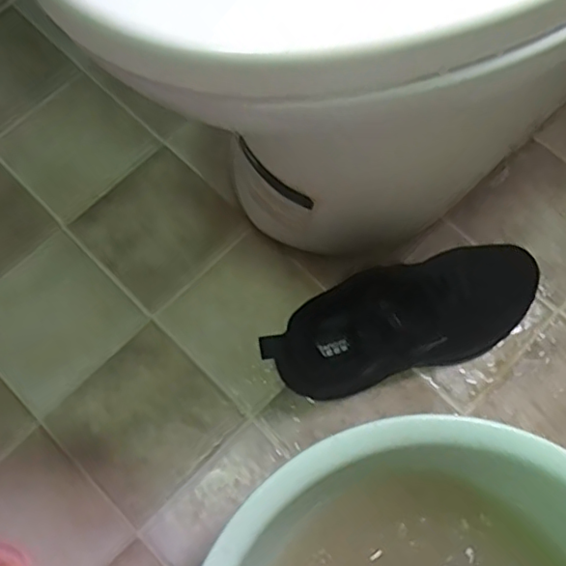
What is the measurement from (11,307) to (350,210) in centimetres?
38.5

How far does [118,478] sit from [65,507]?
57mm

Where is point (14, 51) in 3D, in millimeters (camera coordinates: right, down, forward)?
(-355, -305, 793)

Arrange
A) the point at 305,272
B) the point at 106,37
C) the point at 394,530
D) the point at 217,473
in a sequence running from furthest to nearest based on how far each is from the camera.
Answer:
the point at 305,272 > the point at 217,473 > the point at 394,530 > the point at 106,37

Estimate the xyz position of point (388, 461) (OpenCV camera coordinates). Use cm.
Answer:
(9.4, 15.9, 53.5)

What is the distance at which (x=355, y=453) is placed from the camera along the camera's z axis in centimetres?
46.9

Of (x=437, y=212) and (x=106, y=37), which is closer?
(x=106, y=37)

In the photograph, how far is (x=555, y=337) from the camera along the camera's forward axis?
63.1 cm

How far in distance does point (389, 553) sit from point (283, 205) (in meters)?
0.33

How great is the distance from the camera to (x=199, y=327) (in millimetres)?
637

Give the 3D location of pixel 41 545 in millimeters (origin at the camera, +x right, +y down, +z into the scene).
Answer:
(-229, 248, 569)

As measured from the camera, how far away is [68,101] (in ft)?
2.53

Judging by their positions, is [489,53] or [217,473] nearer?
[489,53]

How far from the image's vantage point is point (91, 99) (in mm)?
763

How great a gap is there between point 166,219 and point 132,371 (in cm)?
17.7

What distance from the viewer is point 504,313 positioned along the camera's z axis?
0.60 meters

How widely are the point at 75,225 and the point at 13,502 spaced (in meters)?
0.30

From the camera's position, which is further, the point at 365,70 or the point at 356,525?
the point at 356,525

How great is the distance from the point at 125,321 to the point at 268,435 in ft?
0.64

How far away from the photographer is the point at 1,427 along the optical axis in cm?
59.9

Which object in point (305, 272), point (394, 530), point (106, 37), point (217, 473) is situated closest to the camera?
point (106, 37)

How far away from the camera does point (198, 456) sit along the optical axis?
1.962ft

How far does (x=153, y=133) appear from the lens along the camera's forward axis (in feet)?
2.44
